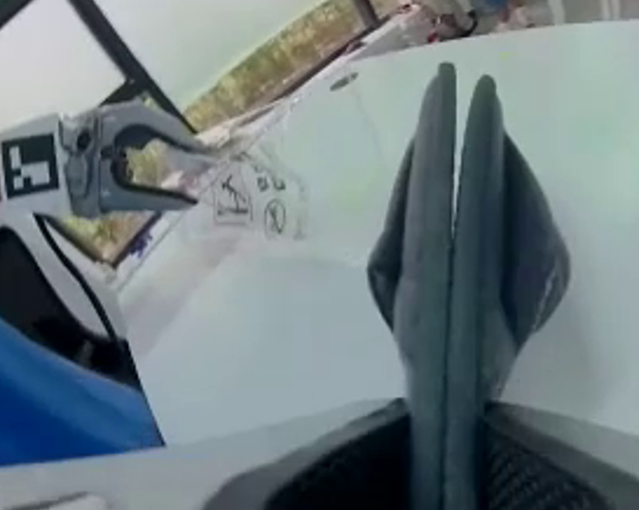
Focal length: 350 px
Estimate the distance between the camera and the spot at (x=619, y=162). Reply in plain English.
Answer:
In camera coordinates, the spot at (x=619, y=162) has a depth of 0.18 metres.
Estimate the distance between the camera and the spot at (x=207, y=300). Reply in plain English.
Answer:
In camera coordinates, the spot at (x=207, y=300) has a depth of 0.39 metres.
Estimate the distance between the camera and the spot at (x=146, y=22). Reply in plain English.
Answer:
In camera coordinates, the spot at (x=146, y=22) has a depth of 1.94 metres.
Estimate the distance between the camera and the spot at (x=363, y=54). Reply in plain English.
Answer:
In camera coordinates, the spot at (x=363, y=54) has a depth of 2.38 metres.
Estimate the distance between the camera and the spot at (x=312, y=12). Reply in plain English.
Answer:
In camera coordinates, the spot at (x=312, y=12) has a depth of 2.41 metres.
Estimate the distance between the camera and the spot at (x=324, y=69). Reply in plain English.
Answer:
In camera coordinates, the spot at (x=324, y=69) has a depth of 2.56 metres.
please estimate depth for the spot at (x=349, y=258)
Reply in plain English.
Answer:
From the lens, the spot at (x=349, y=258) is about 0.29 metres away.
